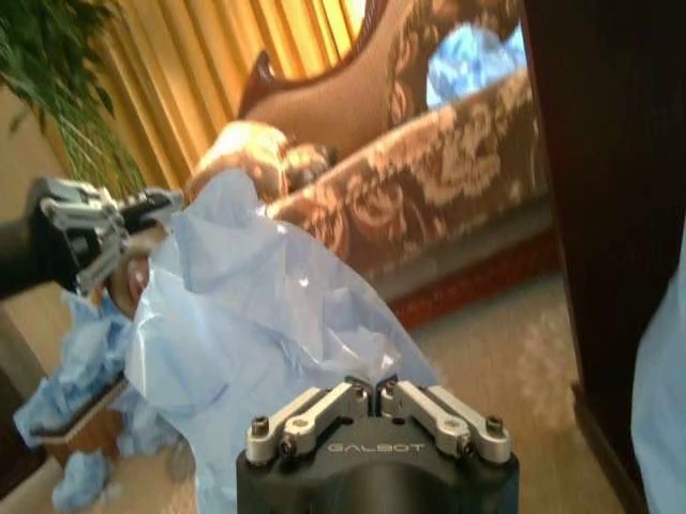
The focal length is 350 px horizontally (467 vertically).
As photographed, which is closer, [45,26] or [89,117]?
[45,26]

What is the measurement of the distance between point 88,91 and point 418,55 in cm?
171.3

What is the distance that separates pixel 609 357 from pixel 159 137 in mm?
2718

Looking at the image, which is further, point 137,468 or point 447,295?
point 137,468

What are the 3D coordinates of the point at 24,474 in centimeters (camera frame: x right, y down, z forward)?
(-151.5, 74.6, 163.4)

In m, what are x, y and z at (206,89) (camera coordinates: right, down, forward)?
(-0.949, -0.886, 2.351)

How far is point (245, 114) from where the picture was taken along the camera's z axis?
1775 mm

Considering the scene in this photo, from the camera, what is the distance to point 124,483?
1257 millimetres

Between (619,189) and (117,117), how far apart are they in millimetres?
2824

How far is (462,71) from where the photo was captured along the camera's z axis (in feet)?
3.673

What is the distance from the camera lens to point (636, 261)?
42.9cm

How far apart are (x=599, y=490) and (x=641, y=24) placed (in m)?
0.550

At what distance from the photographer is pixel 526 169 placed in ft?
2.641

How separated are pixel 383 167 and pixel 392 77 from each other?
63.8 centimetres

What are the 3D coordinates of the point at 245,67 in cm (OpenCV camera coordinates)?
(-65.9, -96.5, 228.0)

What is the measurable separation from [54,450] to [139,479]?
0.416m

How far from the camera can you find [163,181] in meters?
2.573

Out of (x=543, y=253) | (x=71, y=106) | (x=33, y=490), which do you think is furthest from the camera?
(x=71, y=106)

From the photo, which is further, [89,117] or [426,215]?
[89,117]

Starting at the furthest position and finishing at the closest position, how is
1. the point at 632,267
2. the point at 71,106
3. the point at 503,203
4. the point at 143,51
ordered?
the point at 143,51, the point at 71,106, the point at 503,203, the point at 632,267

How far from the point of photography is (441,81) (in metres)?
1.149

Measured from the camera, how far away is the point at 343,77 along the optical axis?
5.469 ft

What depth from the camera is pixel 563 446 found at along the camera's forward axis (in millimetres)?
672
